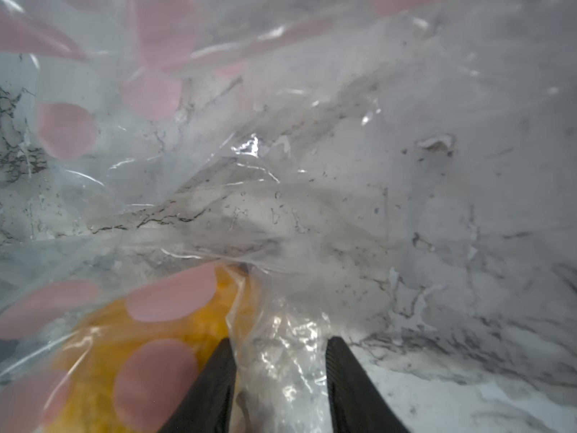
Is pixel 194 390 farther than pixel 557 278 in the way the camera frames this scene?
No

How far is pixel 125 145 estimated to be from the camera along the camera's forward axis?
134mm

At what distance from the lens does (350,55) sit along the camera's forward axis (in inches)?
3.94

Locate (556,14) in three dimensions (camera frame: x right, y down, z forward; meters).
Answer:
(0.088, -0.062, 0.084)

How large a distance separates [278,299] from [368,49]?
10.9cm

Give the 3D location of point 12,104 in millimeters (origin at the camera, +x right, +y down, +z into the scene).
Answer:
(-190, -72, 155)

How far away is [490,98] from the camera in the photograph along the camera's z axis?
3.56 inches

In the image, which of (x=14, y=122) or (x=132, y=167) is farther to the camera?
(x=14, y=122)

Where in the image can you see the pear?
(96, 360)

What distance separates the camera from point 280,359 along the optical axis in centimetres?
12.3

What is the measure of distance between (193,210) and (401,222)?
101 millimetres

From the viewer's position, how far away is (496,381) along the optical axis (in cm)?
10.0

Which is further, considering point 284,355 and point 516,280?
point 284,355

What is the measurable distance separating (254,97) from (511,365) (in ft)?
0.482

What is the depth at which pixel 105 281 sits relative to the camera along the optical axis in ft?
0.491

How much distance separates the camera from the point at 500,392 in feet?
0.329

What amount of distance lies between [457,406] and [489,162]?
0.093 metres

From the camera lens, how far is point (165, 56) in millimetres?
121
